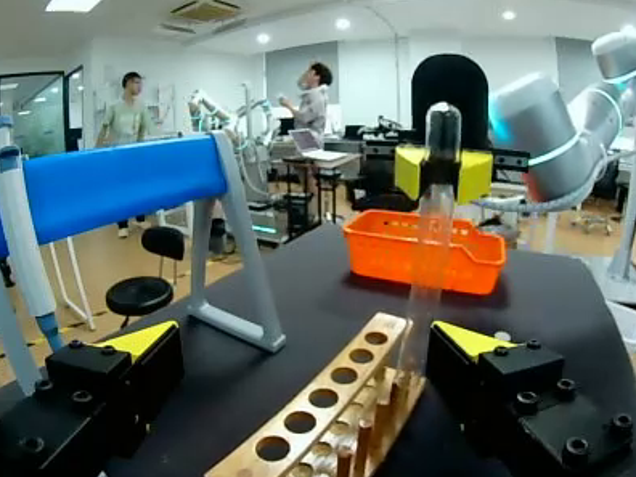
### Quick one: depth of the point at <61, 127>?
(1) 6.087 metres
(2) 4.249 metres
2

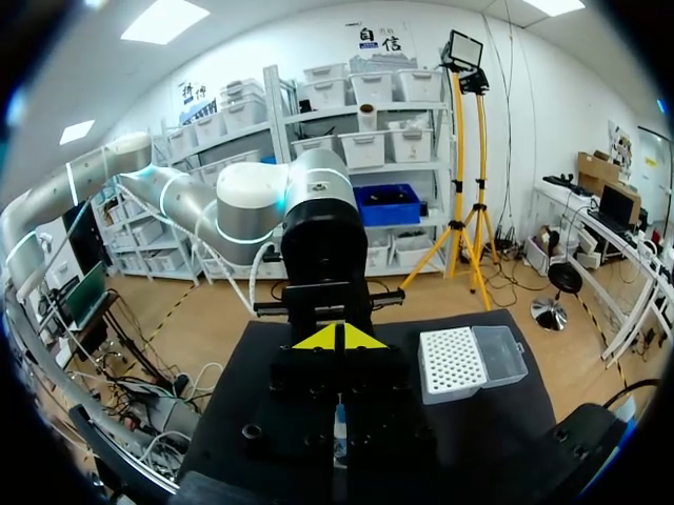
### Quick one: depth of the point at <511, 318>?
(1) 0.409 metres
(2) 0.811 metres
1

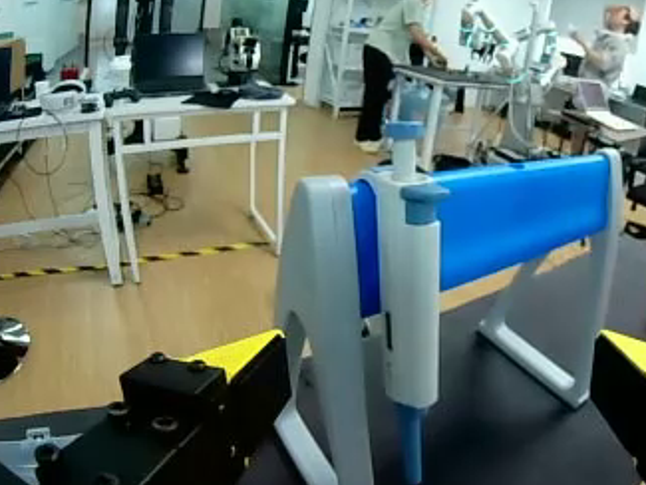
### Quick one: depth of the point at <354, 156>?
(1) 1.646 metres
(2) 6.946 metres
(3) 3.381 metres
3

